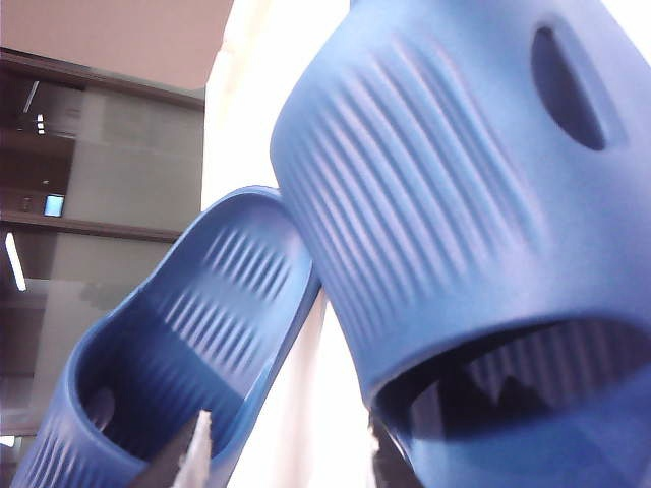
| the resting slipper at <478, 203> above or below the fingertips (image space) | above |
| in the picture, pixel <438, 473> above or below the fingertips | below |
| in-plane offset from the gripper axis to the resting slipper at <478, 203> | 4.2 centimeters to the right, 3.4 centimeters up |
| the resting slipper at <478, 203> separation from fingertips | 6.4 centimeters |
